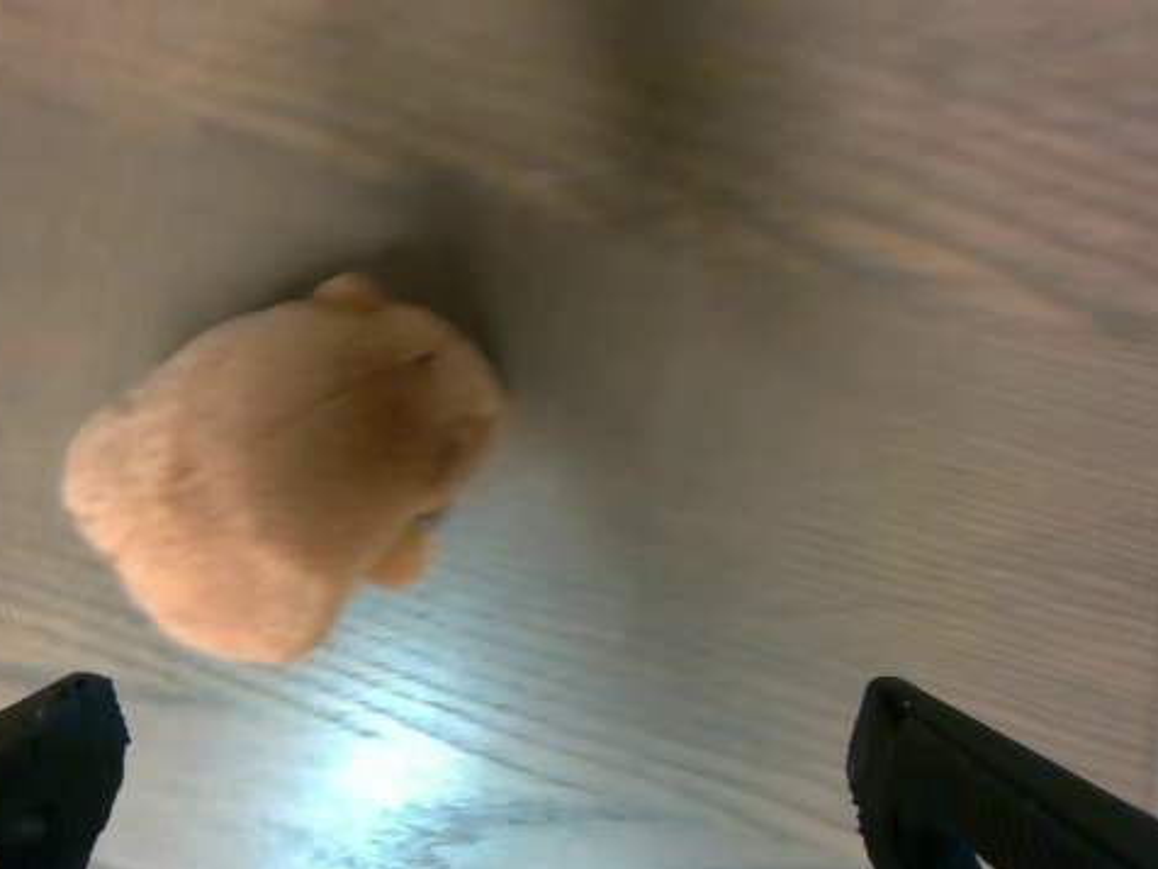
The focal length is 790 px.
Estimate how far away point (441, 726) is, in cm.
25.6
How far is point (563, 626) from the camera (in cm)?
25.5
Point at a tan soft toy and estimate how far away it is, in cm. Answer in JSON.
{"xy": [266, 473], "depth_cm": 17.3}
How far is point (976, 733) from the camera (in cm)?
7.6
